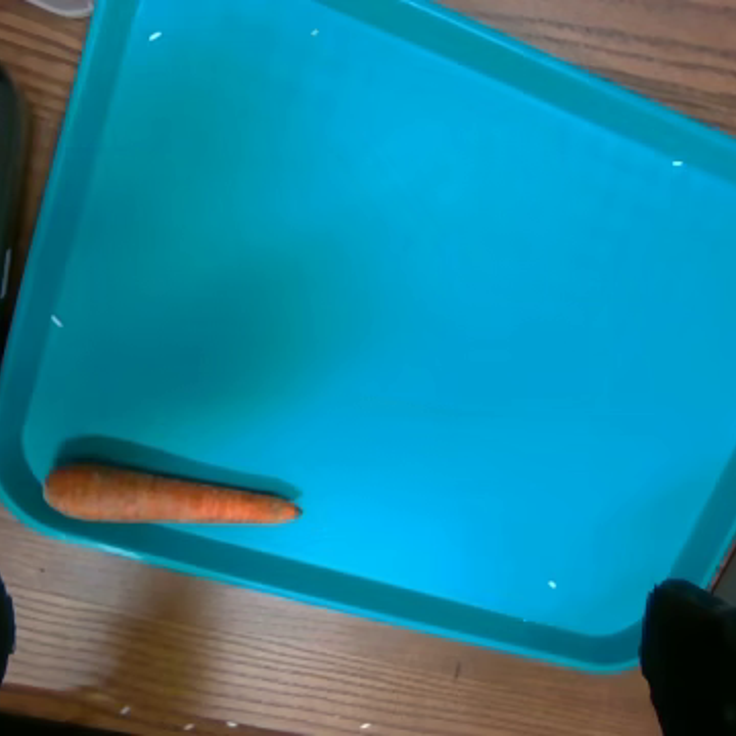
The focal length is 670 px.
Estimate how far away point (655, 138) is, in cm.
32.9
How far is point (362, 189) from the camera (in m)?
0.32
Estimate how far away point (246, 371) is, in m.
0.34
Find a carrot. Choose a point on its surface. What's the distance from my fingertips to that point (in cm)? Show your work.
Where the fingertips would meet: pixel (322, 605), depth ≈ 9.5 cm
Carrot: pixel (93, 491), depth ≈ 32.8 cm
Forward = object depth − fingertip depth = 32.8 − 9.5 = 23.3 cm
Right of the fingertips ≈ -11.6 cm
Down from the fingertips ≈ 2.6 cm
Straight-line distance = √(forward² + right² + down²) = √(23.3² + (-11.6)² + 2.6²) = 26.2 cm
